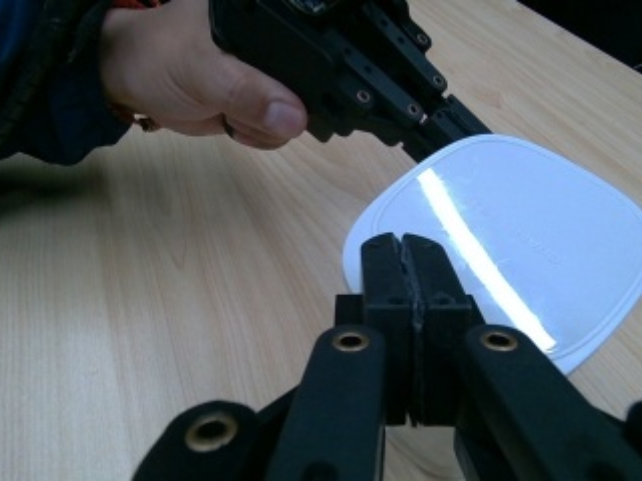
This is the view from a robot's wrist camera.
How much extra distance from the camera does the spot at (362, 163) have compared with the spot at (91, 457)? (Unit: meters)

0.131 m

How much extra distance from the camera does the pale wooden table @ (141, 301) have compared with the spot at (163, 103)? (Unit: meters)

0.041 m

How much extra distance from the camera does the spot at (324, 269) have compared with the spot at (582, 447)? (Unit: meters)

0.220 m

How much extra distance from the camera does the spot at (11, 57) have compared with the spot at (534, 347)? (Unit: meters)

0.152 m

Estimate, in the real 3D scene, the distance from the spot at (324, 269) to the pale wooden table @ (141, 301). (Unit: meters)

0.104 m

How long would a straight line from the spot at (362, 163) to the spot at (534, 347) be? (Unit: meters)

0.278 m

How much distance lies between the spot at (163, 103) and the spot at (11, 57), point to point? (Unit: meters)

0.073 m

